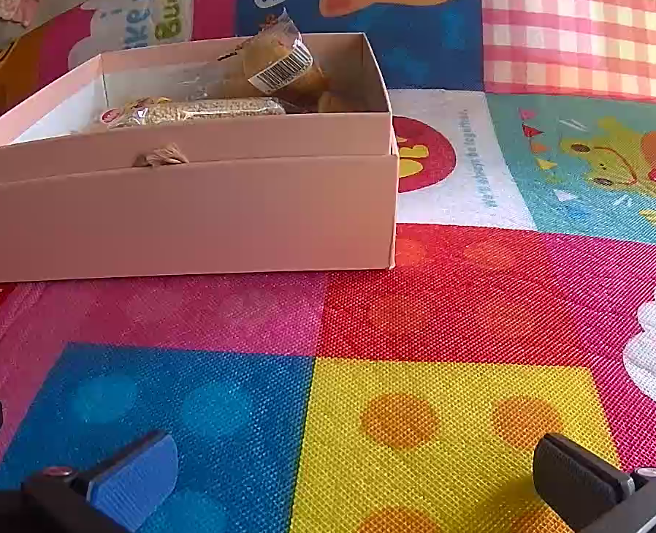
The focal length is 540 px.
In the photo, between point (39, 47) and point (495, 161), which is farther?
point (39, 47)

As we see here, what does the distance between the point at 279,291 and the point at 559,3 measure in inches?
13.66

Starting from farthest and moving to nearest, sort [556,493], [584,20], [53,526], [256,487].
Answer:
1. [584,20]
2. [256,487]
3. [556,493]
4. [53,526]

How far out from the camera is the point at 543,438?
0.420 feet

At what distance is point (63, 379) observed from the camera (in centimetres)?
18.2

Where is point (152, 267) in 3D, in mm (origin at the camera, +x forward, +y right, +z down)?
(227, -75, 0)

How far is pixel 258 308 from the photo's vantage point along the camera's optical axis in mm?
215

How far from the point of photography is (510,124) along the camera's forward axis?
37.1 cm

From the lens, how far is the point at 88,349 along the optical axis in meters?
0.20

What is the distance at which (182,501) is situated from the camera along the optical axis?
0.14 meters

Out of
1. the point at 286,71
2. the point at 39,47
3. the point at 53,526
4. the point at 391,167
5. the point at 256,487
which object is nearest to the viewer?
the point at 53,526

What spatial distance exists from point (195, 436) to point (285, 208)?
9.4cm

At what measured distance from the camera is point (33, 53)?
1.479ft

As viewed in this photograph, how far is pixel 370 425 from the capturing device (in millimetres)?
165

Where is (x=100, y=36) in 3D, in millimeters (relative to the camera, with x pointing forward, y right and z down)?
(440, -208, -213)

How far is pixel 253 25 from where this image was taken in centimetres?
41.9

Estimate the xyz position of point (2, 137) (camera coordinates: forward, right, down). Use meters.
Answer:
(0.244, -0.169, -0.070)

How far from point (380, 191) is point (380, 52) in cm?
24.5

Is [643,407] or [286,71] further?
[286,71]

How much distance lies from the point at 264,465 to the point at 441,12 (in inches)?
14.69

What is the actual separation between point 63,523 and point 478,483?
11.6 centimetres

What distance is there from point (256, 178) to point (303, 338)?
0.207 feet

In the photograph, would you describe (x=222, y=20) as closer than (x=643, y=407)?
No
